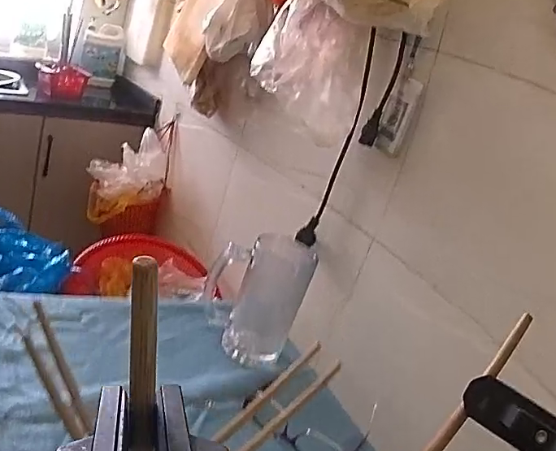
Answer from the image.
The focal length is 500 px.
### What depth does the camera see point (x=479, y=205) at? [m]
Around 0.619m.

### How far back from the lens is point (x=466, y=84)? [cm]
That's 63.7cm.

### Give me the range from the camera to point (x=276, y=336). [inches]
Point (x=276, y=336) sits about 24.5in away.

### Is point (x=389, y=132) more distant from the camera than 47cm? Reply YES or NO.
YES.

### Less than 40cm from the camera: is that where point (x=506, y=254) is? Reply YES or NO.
NO.

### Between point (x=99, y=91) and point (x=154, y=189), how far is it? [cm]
About 55.6cm.

